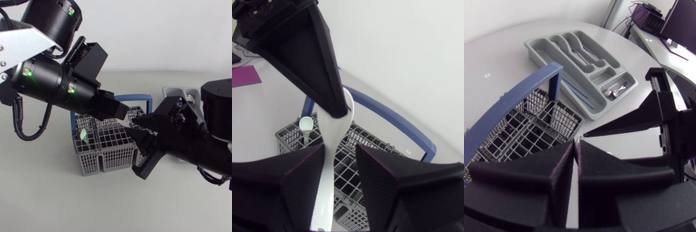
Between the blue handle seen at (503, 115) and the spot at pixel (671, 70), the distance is 103.5 centimeters.
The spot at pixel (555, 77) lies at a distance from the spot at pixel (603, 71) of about 32.9 centimeters.
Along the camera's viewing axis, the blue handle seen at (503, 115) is 13.0 centimeters out.
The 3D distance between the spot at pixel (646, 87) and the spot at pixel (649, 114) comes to 52.7 centimeters.
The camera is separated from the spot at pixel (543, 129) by 23.3 centimeters.
